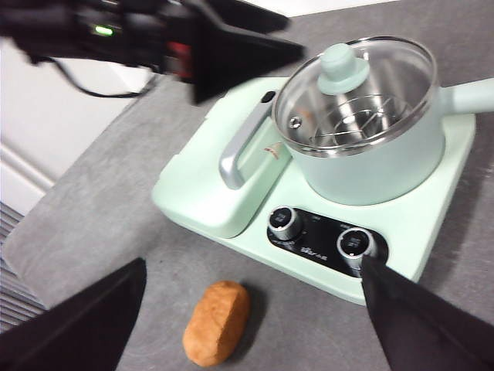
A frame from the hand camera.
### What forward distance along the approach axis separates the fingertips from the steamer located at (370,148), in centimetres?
18.5 centimetres

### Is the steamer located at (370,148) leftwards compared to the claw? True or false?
false

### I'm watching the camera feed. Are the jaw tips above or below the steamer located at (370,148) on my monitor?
below

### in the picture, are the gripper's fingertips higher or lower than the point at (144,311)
higher

